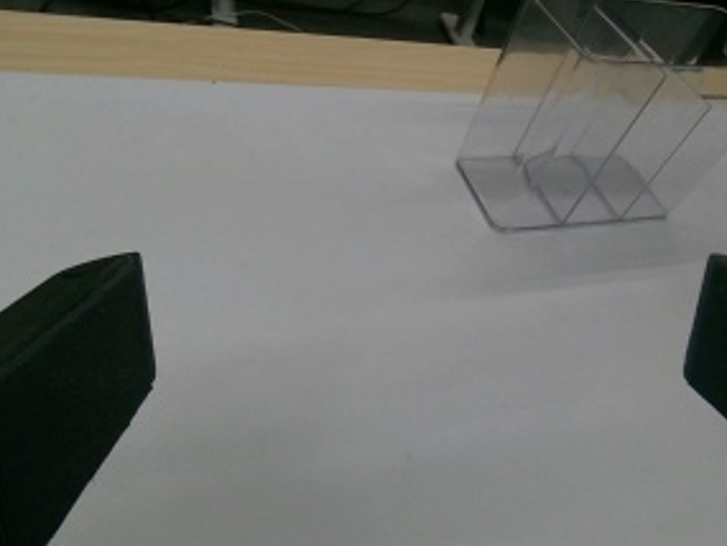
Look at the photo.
The actual distance between the point at [702, 531] and the point at [343, 190] is close to 22 cm.
The estimated depth of the point at [212, 281] from the camera is 23 cm.
Seen from the camera, the point at [371, 542] lies at a depth of 18 cm.
The point at [337, 417] sits 21 cm from the camera.
The direct distance between the point at [337, 417] and the point at [212, 281] works out to 8 cm.
In the depth comparison of the point at [697, 100] and the point at [256, 93], the closer one is the point at [697, 100].
